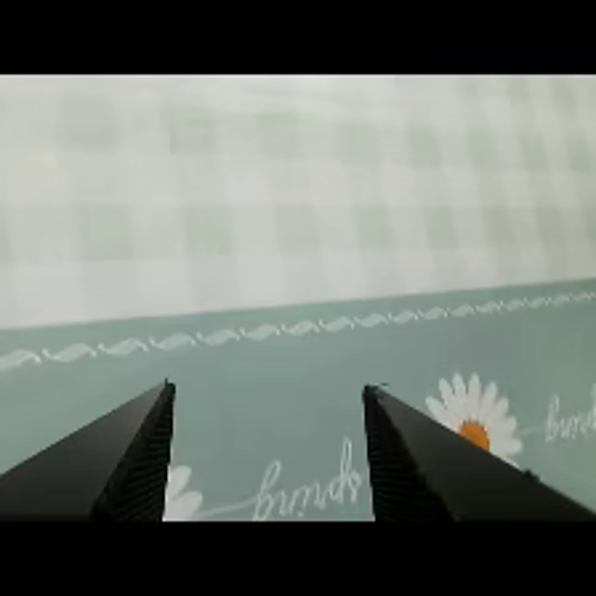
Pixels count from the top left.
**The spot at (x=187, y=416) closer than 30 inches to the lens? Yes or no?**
Yes.

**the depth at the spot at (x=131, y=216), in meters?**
Close to 0.441 meters.

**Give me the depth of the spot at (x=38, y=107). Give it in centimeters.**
I'd say 42.5 centimeters.

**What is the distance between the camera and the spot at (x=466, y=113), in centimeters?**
It's about 63.8 centimeters away.

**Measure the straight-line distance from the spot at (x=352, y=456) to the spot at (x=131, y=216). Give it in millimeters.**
I get 241 millimeters.

